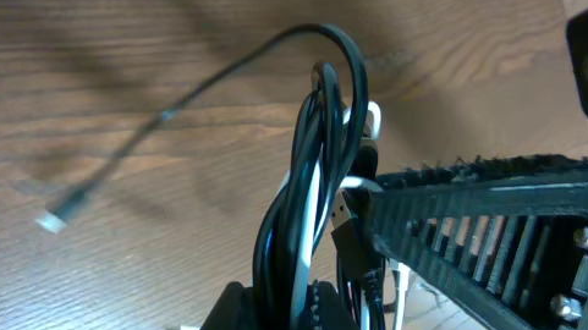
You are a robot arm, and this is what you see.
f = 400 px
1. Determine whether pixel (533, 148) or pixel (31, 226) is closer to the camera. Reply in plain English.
The closer one is pixel (31, 226).
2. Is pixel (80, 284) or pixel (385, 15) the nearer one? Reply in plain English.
That's pixel (80, 284).
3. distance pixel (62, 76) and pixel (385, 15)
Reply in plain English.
Best guess: 0.323 m.
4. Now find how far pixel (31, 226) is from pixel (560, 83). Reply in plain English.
The distance is about 0.774 m.
